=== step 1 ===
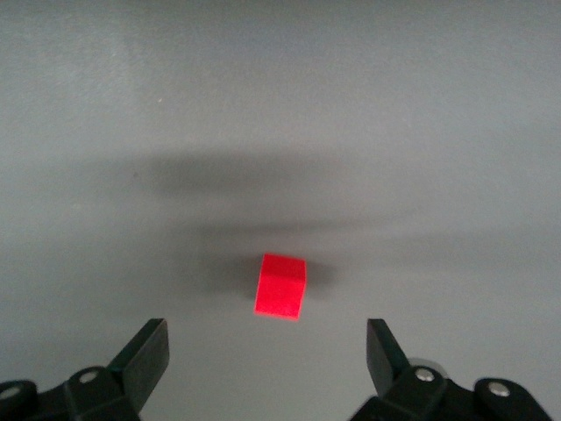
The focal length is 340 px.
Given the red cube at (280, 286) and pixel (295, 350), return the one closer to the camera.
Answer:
It looks like the red cube at (280, 286) is nearer.
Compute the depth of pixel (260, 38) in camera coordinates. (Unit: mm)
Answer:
The camera is 230mm from pixel (260, 38).
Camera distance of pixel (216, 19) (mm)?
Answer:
Roughly 227mm from the viewpoint.
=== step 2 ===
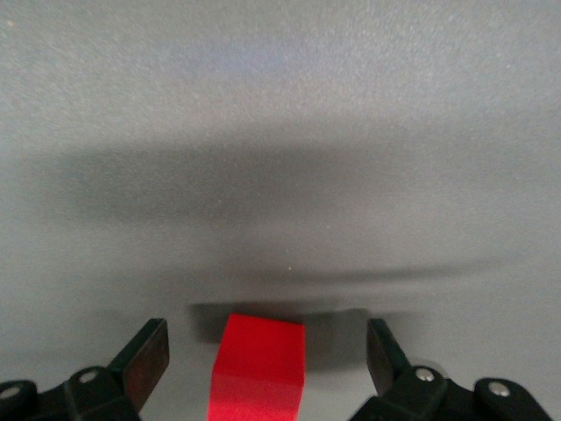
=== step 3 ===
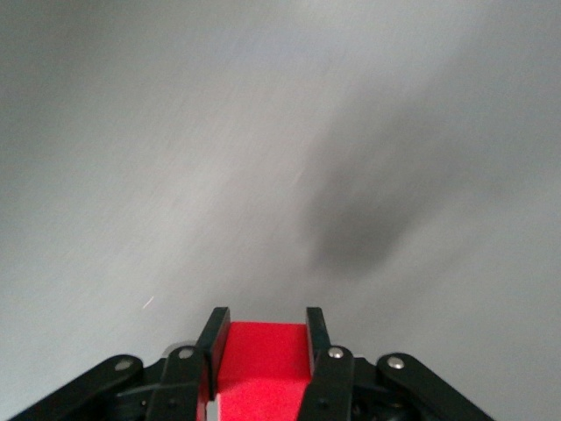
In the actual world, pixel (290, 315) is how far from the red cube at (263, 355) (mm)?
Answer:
Approximately 108mm.
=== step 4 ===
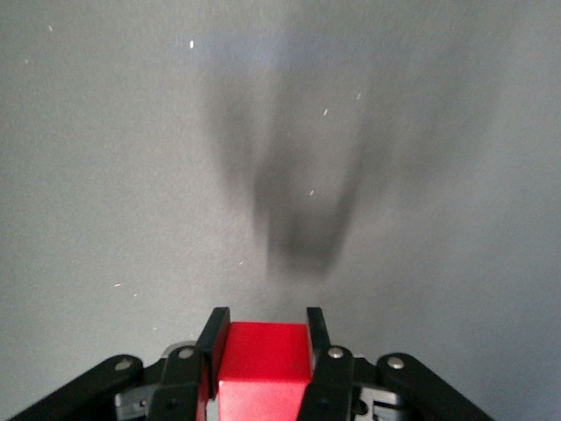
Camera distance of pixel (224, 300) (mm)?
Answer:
Somewhere near 212mm.
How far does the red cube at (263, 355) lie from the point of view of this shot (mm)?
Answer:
129mm, roughly.
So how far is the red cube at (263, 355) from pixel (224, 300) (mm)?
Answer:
Roughly 88mm.
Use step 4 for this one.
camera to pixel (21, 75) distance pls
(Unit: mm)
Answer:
161mm from the camera.
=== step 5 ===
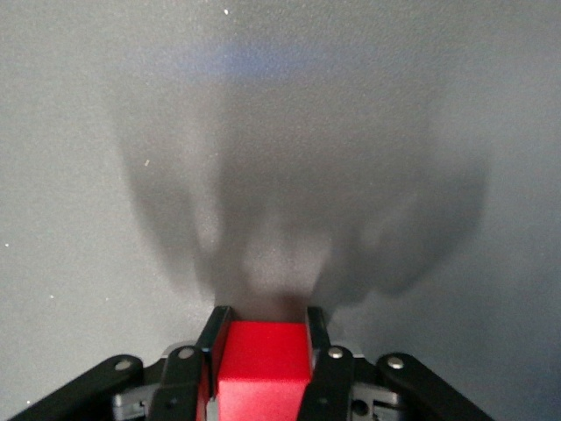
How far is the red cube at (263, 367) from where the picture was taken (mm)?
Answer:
127mm from the camera.
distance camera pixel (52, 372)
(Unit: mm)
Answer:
Approximately 165mm.
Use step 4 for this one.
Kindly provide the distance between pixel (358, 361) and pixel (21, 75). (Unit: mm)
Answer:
roughly 197mm
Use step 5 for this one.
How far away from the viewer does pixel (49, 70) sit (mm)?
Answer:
The depth is 117mm.
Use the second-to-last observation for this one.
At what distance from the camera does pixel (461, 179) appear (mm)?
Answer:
Pixel (461, 179) sits about 179mm away.
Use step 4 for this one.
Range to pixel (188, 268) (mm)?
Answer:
Close to 203mm.
